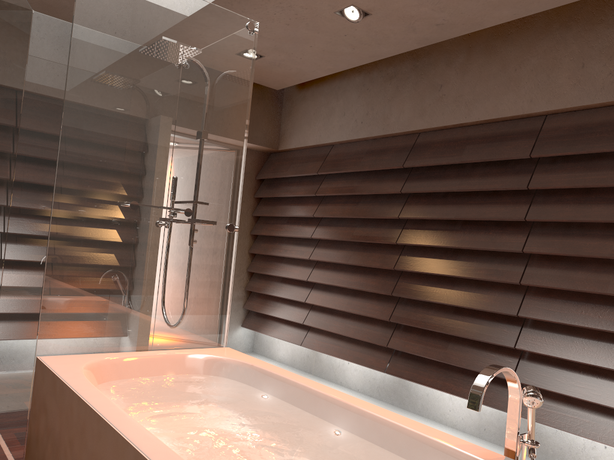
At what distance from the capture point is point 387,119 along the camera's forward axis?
420 cm

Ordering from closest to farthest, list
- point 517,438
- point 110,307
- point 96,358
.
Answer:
1. point 517,438
2. point 96,358
3. point 110,307

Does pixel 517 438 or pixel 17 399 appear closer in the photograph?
pixel 517 438

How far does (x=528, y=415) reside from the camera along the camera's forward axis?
1.48 metres

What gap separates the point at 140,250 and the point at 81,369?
2.00 feet

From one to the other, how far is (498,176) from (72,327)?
8.44 feet

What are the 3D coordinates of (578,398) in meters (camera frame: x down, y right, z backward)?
(0.89, 1.44, -2.82)

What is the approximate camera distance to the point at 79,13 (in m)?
2.23

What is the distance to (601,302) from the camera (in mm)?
2843

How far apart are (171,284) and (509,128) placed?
233cm

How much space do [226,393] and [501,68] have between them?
2664 mm

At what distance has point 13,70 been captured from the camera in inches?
106

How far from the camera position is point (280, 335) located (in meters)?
4.88

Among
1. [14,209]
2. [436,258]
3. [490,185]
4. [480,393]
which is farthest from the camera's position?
[436,258]

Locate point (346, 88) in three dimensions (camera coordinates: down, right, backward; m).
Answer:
(-1.23, 0.34, -4.61)

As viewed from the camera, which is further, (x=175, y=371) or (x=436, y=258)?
(x=436, y=258)

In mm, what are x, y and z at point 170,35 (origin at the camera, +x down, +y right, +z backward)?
(-914, -638, -2489)

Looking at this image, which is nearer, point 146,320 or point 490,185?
point 146,320

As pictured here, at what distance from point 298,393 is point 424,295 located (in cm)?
178

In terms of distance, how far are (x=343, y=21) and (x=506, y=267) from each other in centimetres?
185

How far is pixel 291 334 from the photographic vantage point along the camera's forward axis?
4797 millimetres

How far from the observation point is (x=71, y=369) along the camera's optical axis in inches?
78.8

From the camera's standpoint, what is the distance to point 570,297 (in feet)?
9.75
